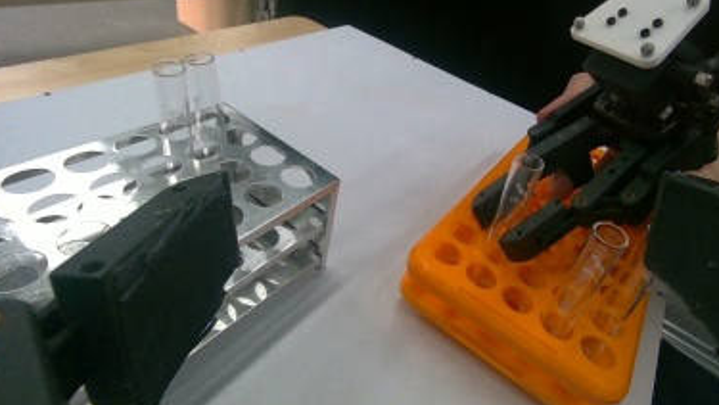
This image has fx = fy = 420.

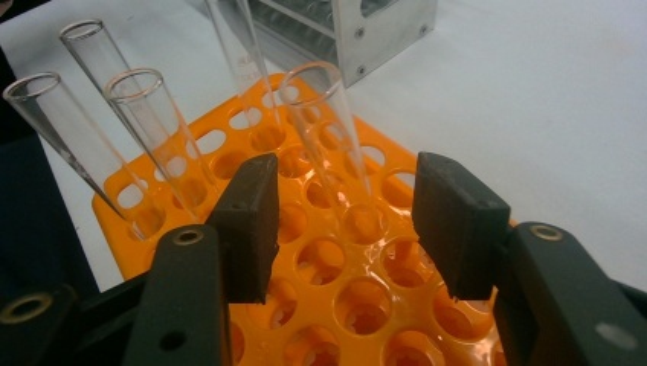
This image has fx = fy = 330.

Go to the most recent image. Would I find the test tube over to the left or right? Left
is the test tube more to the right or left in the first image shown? Right
